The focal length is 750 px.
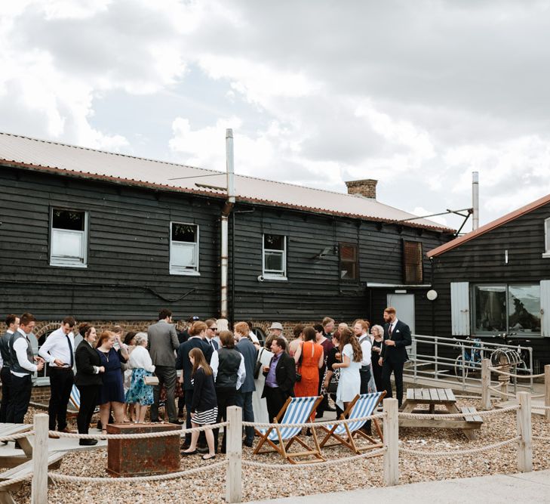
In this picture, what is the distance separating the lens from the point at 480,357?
64.7 feet

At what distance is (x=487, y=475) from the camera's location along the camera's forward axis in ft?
28.9

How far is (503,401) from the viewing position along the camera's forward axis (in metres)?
15.6

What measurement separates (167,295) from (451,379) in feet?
26.0

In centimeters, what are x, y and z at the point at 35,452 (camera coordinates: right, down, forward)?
(-224, 186, 698)

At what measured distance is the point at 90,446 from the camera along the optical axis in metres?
10.3

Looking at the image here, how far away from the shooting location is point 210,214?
20.3 meters

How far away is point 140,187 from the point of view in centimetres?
1842

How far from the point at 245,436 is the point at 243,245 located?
1063 cm

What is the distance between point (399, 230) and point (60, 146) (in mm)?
11803

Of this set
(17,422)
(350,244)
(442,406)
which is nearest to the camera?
(17,422)

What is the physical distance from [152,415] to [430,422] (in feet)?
14.7

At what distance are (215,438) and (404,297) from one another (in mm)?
13767

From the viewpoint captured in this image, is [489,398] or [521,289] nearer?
[489,398]

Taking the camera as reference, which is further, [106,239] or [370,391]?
[106,239]

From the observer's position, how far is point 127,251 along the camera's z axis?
18328mm

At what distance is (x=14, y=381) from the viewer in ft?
34.6

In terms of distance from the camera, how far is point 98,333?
1792cm

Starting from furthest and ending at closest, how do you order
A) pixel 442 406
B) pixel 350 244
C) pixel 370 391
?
pixel 350 244 → pixel 442 406 → pixel 370 391

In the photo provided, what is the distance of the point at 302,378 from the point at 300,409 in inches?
57.6

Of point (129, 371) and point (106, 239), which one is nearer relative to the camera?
point (129, 371)

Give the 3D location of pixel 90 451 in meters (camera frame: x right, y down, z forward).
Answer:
(-2.49, 2.70, 10.14)

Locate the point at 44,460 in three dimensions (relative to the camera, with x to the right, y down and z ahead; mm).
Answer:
(-2168, 1955, 7031)
